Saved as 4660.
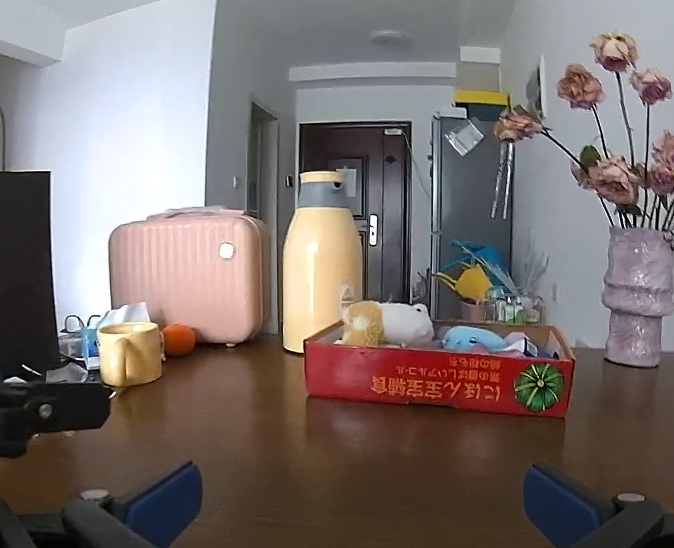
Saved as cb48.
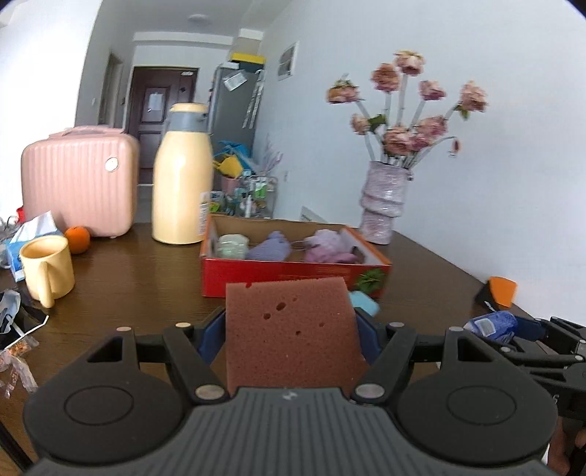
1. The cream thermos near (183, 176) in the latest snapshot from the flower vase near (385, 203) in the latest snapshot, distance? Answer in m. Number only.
0.55
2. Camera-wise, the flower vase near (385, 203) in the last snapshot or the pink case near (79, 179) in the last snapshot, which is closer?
pink case
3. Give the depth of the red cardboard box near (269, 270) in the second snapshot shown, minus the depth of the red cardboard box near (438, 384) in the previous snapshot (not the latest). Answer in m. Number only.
-0.14
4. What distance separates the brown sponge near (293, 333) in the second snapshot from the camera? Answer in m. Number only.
0.12
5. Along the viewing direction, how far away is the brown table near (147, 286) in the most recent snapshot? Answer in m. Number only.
0.41
